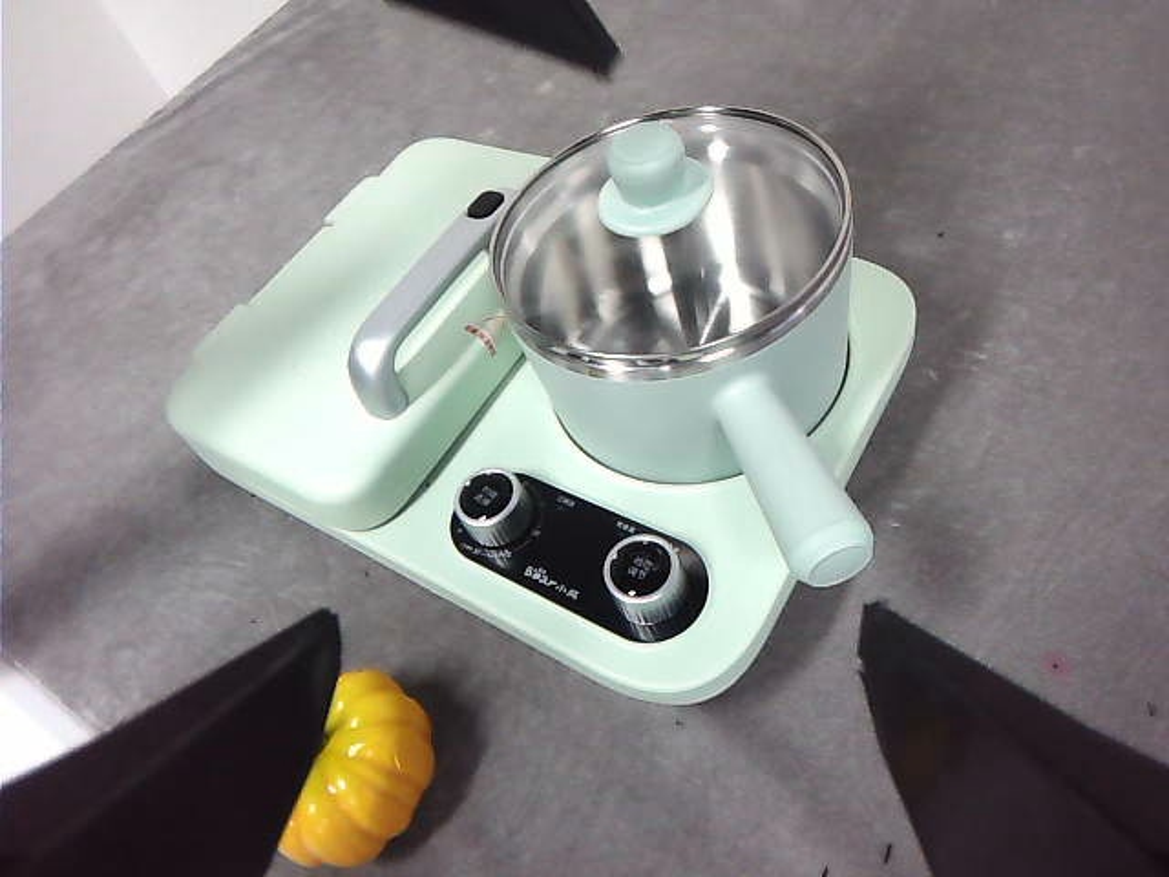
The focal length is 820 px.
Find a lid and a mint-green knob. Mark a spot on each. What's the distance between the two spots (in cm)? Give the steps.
Lid: at (680, 236), depth ≈ 34.8 cm
Mint-green knob: at (654, 192), depth ≈ 32.9 cm
Offset in the image plane ≈ 1.8 cm
Depth offset = 34.8 − 32.9 = 1.9 cm
Distance = √(offset in the image plane² + depth offset²) = √(1.8² + 1.9²) = 2.6 cm
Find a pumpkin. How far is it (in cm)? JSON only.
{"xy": [371, 771], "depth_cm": 34.8}
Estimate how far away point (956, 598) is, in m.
0.38
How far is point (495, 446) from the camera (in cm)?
42.8
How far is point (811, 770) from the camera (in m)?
0.35
